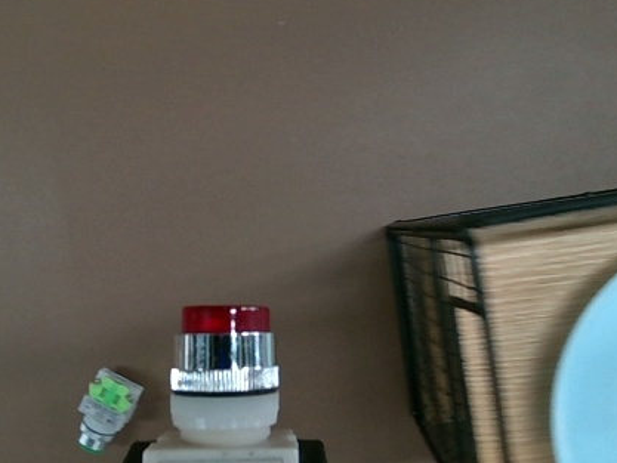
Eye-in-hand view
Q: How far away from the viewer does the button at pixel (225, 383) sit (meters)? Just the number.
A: 0.136
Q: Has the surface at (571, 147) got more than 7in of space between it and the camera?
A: Yes
